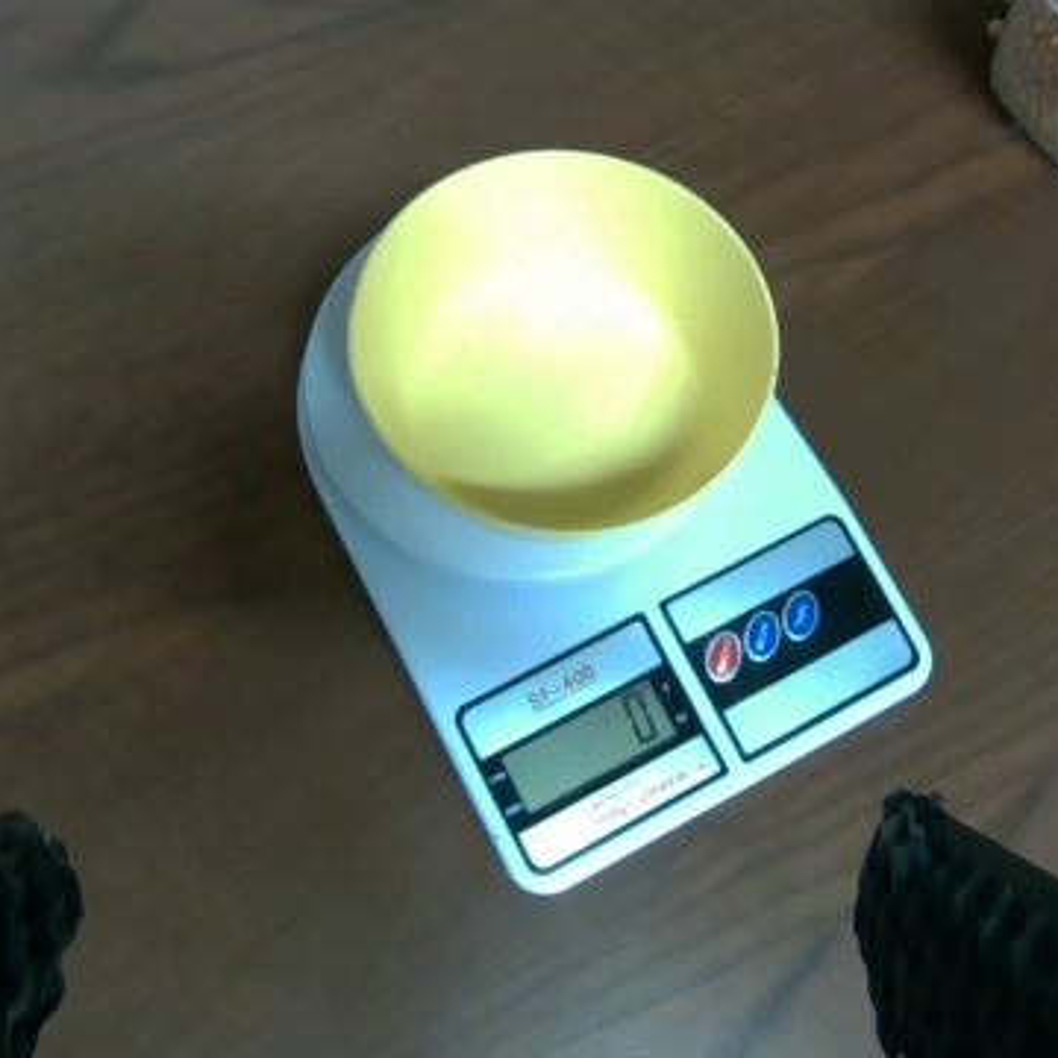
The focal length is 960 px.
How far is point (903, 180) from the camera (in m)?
0.378
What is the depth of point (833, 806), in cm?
30.2
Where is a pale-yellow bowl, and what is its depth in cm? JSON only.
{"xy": [562, 312], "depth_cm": 31.3}
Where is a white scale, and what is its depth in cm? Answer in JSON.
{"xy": [642, 662], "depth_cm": 29.7}
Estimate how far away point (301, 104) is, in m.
0.392
